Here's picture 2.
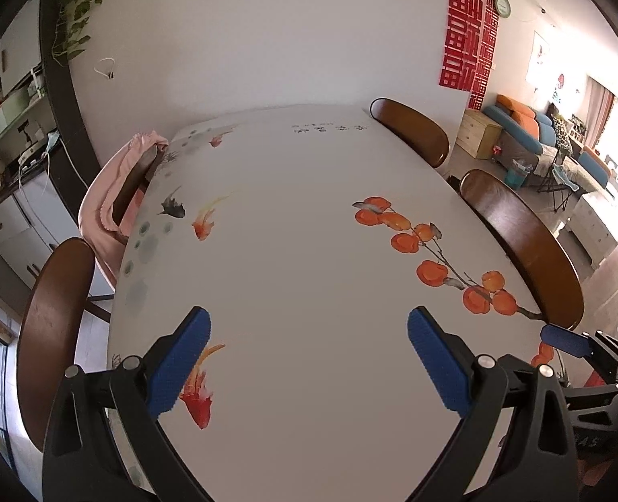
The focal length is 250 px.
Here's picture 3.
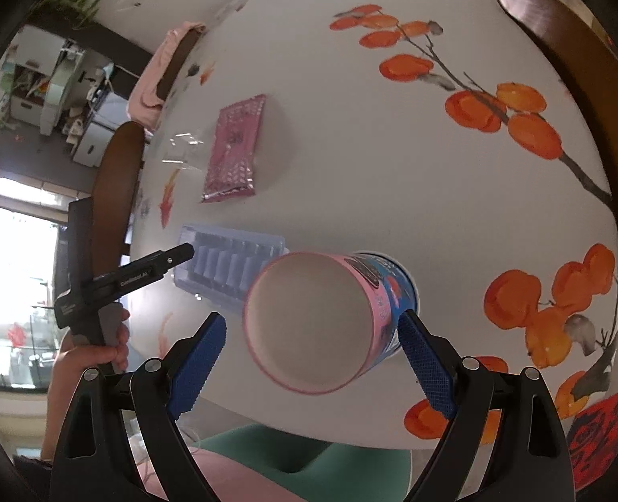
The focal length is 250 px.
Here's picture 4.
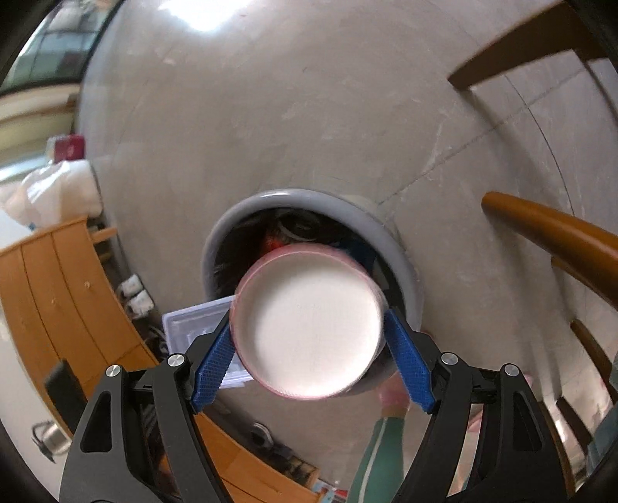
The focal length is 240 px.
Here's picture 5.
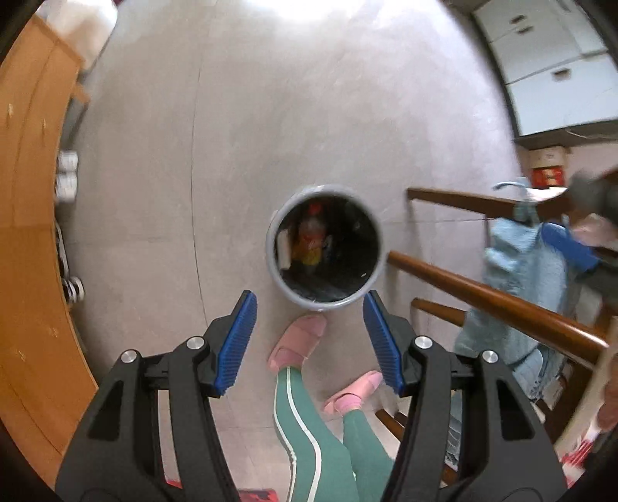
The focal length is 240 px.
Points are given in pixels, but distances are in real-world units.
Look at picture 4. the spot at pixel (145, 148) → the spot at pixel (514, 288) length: 103.1 centimeters
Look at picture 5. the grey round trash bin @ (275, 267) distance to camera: 43.1 centimeters
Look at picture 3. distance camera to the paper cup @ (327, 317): 10.4 centimeters
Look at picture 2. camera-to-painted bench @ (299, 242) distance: 43.1 centimeters
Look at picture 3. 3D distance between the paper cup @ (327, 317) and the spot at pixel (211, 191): 24.6 centimeters
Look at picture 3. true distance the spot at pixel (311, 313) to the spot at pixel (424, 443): 18.0 centimeters
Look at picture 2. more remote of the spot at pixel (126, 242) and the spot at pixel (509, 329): the spot at pixel (126, 242)
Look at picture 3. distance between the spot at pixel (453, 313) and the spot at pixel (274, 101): 32.3 centimeters
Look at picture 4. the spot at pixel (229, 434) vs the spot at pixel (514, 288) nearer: the spot at pixel (514, 288)
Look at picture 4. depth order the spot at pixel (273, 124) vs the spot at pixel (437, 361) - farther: the spot at pixel (273, 124)
